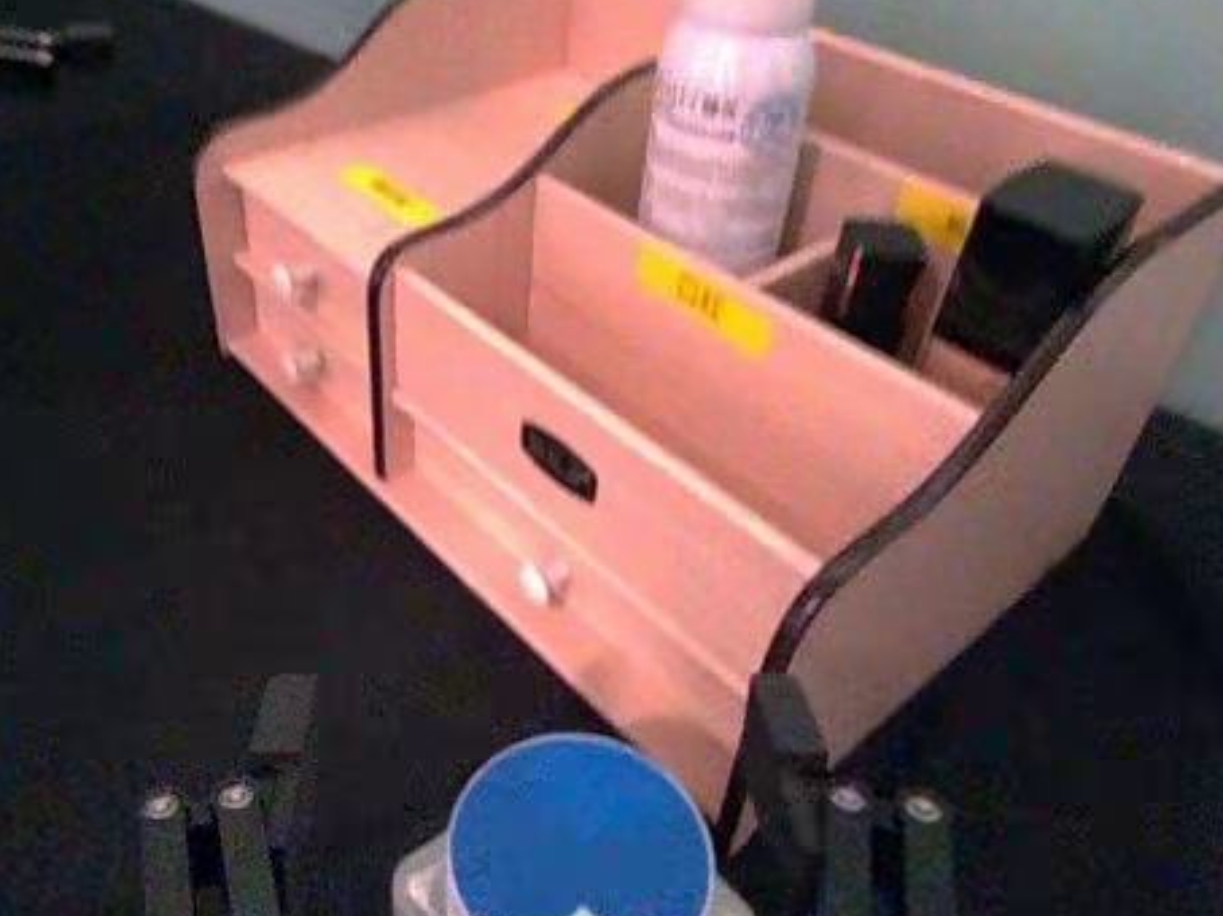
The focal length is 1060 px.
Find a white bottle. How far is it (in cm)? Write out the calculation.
Location: (739, 49)
Edge pixels: (658, 67), (806, 96)
Size in pixels = √((806 - 658)² + (96 - 67)²) = 151 px
Real size ≈ 4.2 cm
Depth = focal length × real size / size in pixels = 1060 × 4.2 / 151 = 29.5 cm
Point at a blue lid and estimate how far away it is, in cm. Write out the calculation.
Location: (572, 828)
Edge pixels: (452, 823), (710, 841)
Size in pixels = √((710 - 452)² + (841 - 823)²) = 259 px
Real size ≈ 5.3 cm
Depth = focal length × real size / size in pixels = 1060 × 5.3 / 259 = 21.7 cm
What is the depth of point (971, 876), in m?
0.26
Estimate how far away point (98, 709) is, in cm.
30.1
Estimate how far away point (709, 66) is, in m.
0.29
